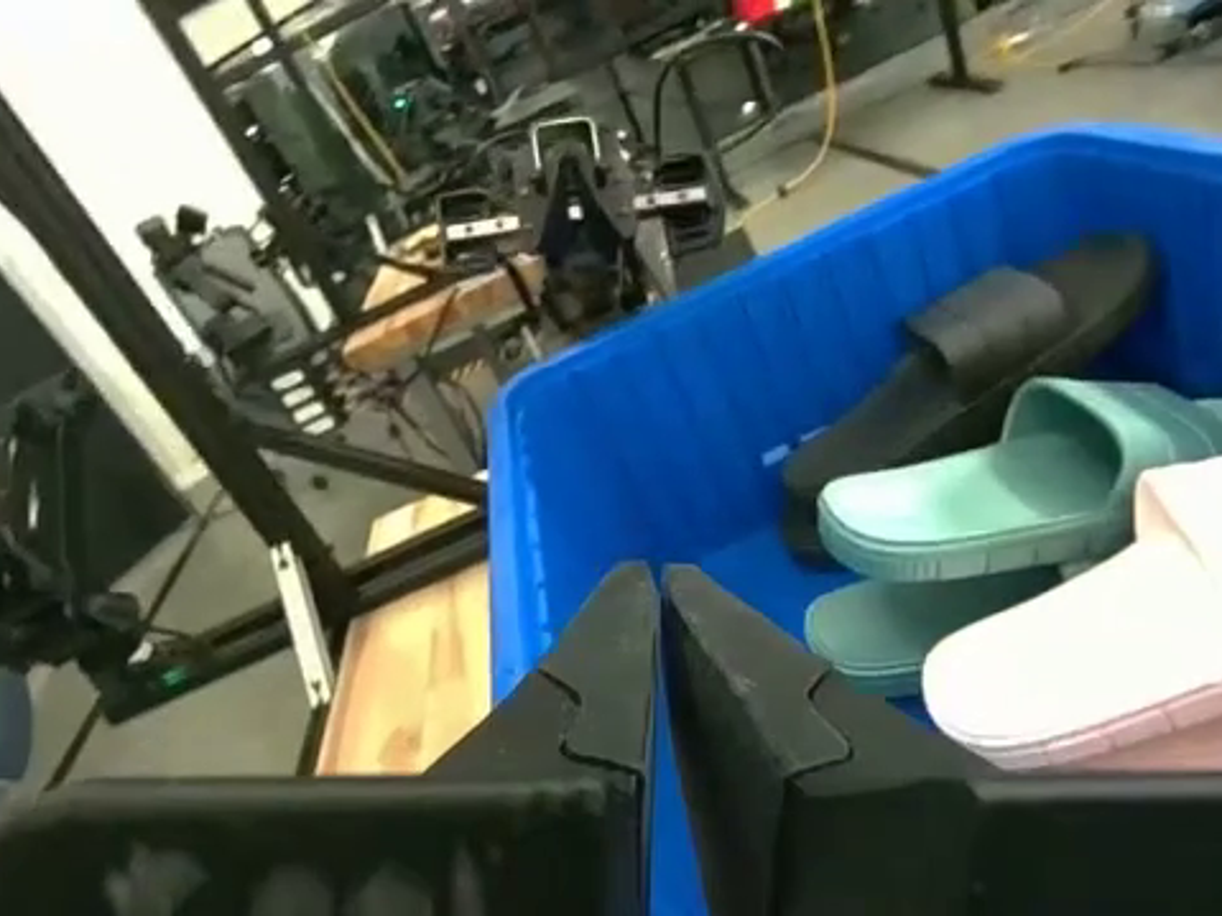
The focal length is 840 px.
### How much distance separates the camera from the textured strap at x=993, y=322, in centimetres?
50.8

### Could you tell me whether the textured strap at x=993, y=322 would fit into a gap 4 cm wide?
No.

### closer to camera: the green slide at x=1016, y=506 or the pink slide at x=1215, y=654?
pink slide

